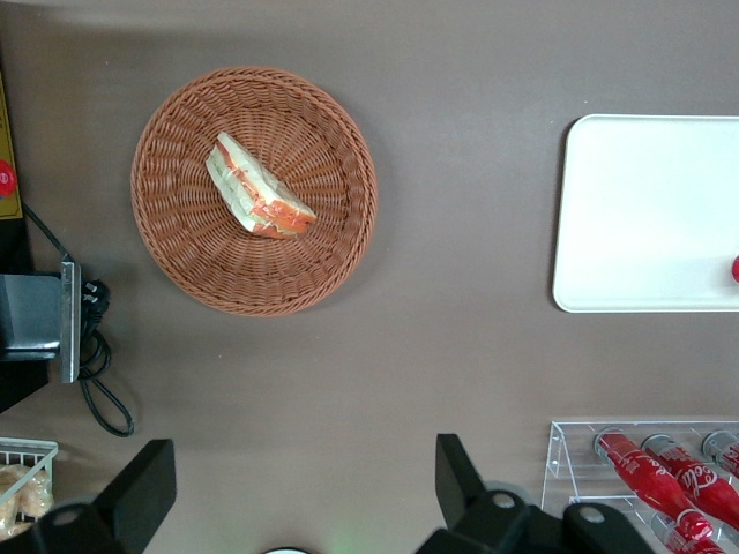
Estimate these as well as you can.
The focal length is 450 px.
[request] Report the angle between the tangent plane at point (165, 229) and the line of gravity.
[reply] About 33°.
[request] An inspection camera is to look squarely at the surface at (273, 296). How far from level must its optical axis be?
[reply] About 34°.
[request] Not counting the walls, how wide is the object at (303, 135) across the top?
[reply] About 27 centimetres.
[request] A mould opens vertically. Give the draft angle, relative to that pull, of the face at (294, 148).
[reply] About 87°.
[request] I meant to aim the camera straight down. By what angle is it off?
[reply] About 11°.
